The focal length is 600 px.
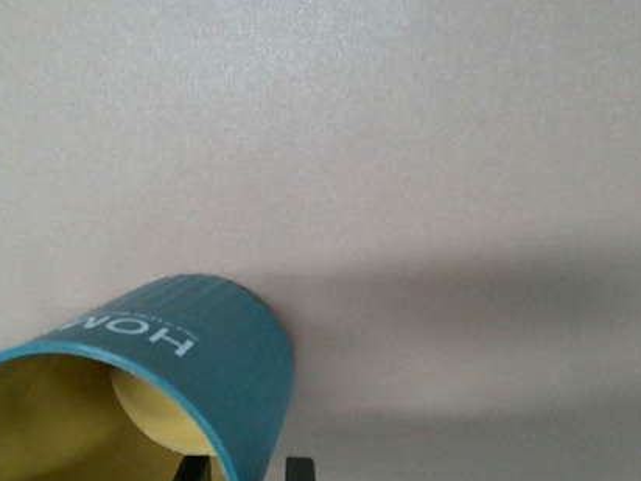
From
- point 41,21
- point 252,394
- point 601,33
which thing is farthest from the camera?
point 41,21

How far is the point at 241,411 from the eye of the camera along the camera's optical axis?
16.6cm

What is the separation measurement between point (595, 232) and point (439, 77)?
0.075 m

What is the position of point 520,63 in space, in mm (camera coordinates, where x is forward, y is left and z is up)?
(207, -66, 59)

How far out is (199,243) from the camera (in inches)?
9.02

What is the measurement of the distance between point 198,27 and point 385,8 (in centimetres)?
6.6

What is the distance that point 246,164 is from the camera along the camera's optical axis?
0.223m

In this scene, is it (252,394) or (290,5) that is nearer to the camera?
(252,394)

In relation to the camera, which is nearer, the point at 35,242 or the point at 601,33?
the point at 601,33

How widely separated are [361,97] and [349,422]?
0.122m

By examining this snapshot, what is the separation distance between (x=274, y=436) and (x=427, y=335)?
0.226ft

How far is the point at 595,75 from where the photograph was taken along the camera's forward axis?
0.672 feet

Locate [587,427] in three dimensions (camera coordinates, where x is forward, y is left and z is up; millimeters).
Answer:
(220, -97, -68)

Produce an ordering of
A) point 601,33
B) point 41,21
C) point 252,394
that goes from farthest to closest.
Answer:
point 41,21 → point 601,33 → point 252,394

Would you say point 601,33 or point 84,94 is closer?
point 601,33

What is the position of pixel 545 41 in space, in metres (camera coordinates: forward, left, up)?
(0.205, -0.074, 0.065)

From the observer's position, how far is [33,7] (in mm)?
225

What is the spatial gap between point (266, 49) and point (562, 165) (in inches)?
4.33

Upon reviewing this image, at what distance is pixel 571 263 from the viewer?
21.3 centimetres

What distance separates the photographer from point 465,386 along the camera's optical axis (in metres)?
0.224

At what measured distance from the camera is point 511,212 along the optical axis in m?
0.214

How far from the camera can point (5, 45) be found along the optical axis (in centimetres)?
22.8

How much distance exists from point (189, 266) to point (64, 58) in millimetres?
91
